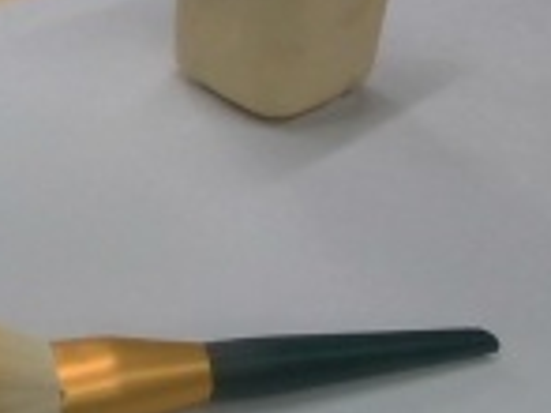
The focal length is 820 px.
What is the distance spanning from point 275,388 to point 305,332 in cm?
3.5

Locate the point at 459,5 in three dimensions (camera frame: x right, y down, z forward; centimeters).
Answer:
(11.3, -12.7, 53.2)

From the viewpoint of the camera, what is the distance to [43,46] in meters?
0.426

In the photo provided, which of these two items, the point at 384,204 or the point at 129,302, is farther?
the point at 384,204

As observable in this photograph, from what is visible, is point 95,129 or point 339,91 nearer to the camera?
point 95,129

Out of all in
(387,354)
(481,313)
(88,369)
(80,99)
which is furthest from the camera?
(80,99)

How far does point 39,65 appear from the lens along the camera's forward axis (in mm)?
408

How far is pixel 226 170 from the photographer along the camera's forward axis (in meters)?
0.353

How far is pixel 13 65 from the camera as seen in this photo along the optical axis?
1.328 feet

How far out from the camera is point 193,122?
0.381 meters

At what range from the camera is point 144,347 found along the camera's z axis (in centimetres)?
24.0

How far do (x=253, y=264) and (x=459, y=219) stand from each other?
9.1 cm

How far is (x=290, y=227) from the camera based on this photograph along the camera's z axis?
0.329 m

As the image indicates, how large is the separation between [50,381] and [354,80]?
0.784 feet

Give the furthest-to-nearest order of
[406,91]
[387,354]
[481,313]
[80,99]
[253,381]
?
[406,91] → [80,99] → [481,313] → [387,354] → [253,381]

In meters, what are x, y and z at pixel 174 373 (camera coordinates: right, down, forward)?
(-0.030, 0.048, 0.238)

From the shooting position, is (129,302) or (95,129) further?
(95,129)

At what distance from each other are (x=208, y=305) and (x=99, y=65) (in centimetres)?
18.1

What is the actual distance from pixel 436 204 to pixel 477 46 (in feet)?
0.550

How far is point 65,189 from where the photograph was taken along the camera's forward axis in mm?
328

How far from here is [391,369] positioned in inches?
10.75

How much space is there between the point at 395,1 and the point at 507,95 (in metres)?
0.123

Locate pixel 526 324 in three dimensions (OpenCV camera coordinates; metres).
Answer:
(0.083, 0.039, 0.303)
